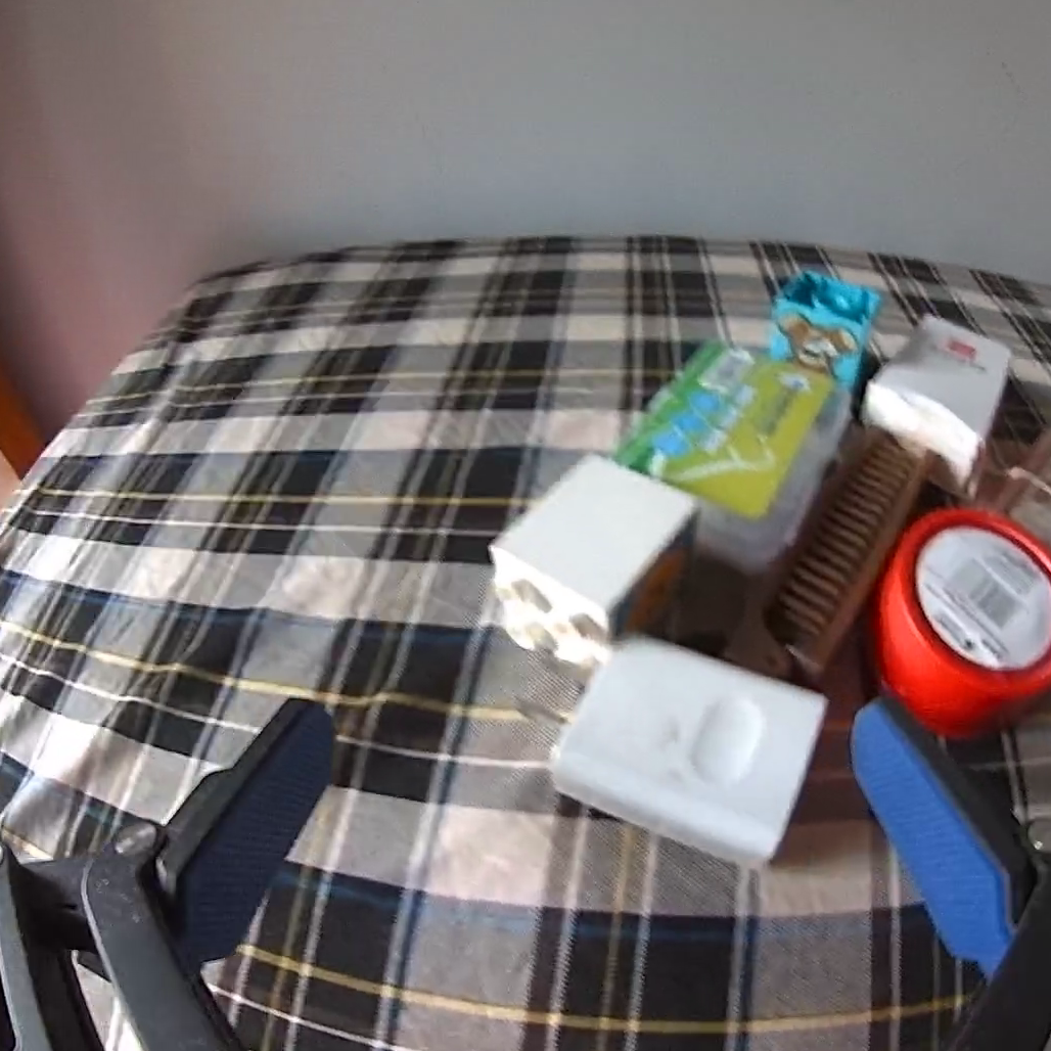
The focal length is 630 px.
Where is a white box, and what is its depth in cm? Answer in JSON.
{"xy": [589, 567], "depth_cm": 13.2}
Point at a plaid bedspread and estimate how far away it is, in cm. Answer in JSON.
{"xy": [469, 964], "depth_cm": 10.2}
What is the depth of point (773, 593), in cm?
14.5
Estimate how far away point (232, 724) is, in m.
0.139
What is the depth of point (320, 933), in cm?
10.4
